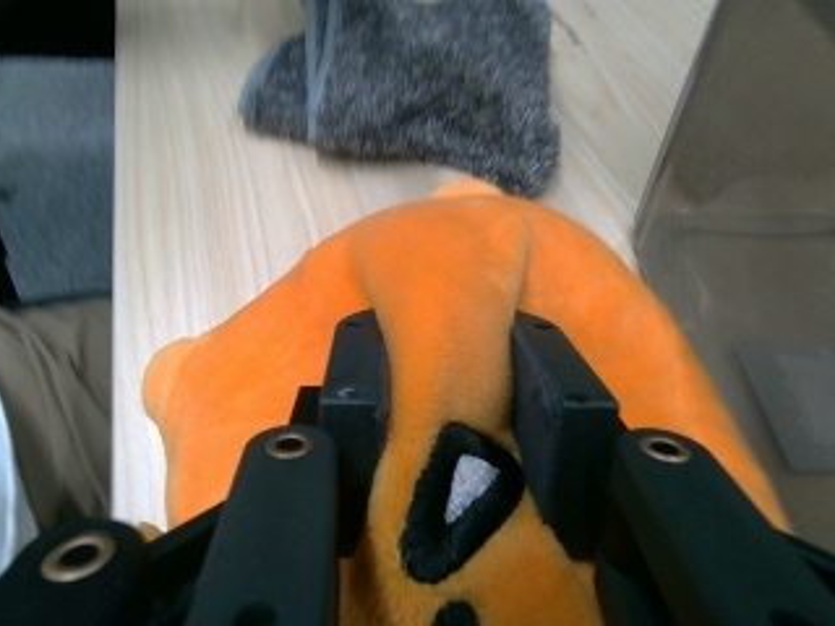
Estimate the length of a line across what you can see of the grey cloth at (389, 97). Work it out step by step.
Physical size ≈ 15.0 cm
Edges: (241, 97), (549, 97)
Apparent size = 549 - 241 = 308 px
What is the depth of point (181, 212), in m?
0.25
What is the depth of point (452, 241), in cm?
12.4
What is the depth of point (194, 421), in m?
0.11
